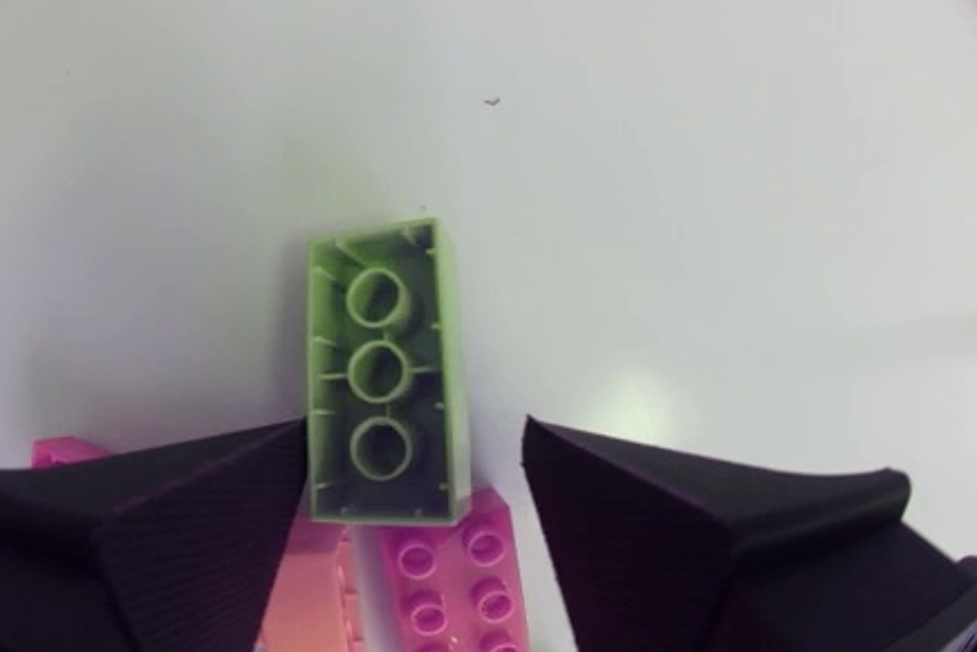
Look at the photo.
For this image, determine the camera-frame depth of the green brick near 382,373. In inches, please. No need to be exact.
4
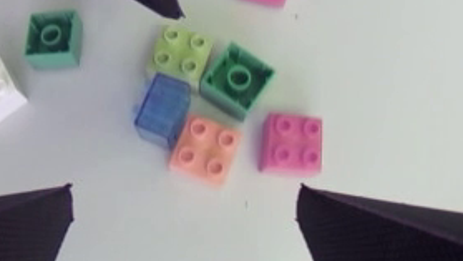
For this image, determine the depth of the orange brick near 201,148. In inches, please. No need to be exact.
8
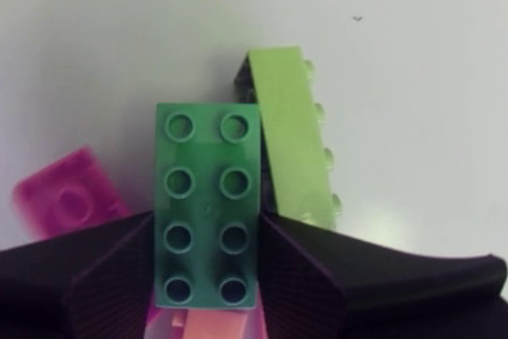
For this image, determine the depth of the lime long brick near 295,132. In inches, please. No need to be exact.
4
